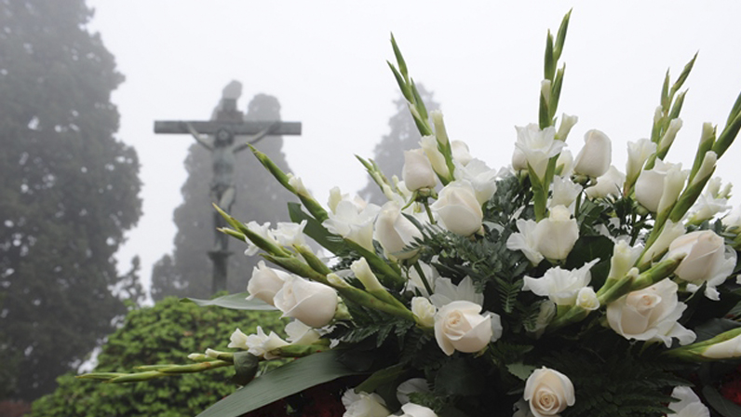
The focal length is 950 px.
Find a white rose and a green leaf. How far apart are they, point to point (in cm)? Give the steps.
White rose: pixel (650, 315), depth ≈ 84.1 cm
Green leaf: pixel (233, 302), depth ≈ 91.1 cm
Difference across the image ≈ 37.8 cm
Depth difference = 91.1 - 84.1 = 7.0 cm
Total distance = sqrt(difference across the image^2 + depth difference^2) = sqrt(37.8^2 + 7.0^2) = 38.4 cm
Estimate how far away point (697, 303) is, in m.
0.864
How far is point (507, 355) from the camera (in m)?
0.849
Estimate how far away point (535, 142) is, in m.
0.864
